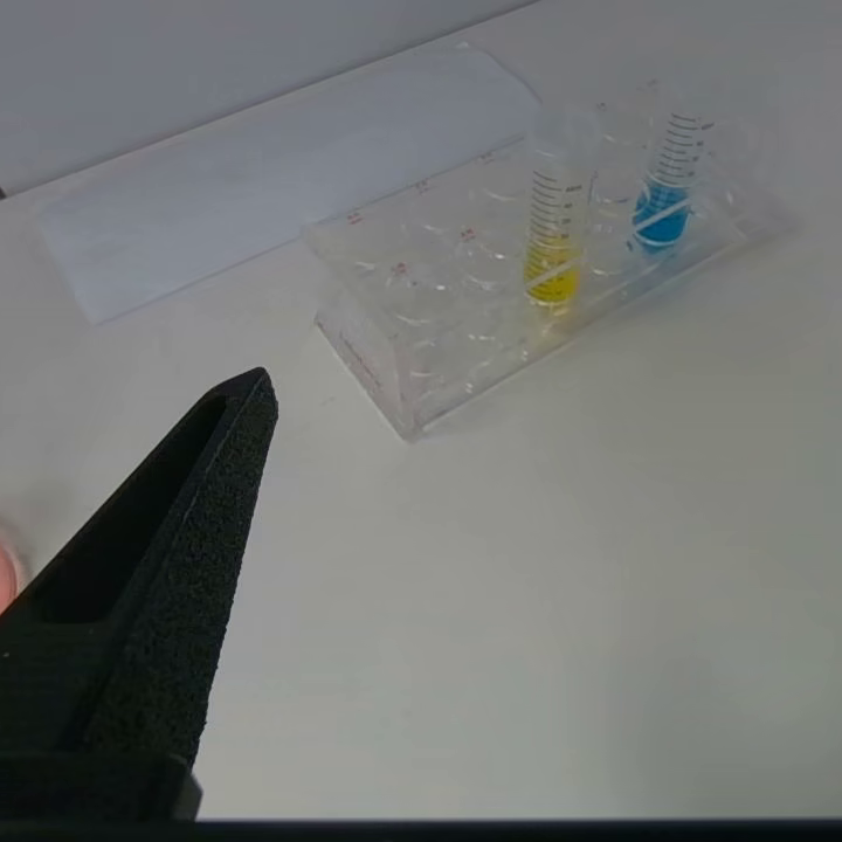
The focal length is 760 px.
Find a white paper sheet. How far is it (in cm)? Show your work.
Pixel: (220, 197)
Opposite edges: (58, 266), (507, 72)
Size in the image = √((507 − 58)² + (266 − 72)²) = 489 px
Physical size ≈ 30.2 cm
Depth = focal length × physical size / size in the image = 760 × 30.2 / 489 = 46.9 cm
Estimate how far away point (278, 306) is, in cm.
40.0
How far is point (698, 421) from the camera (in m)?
0.386
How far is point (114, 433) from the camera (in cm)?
35.7
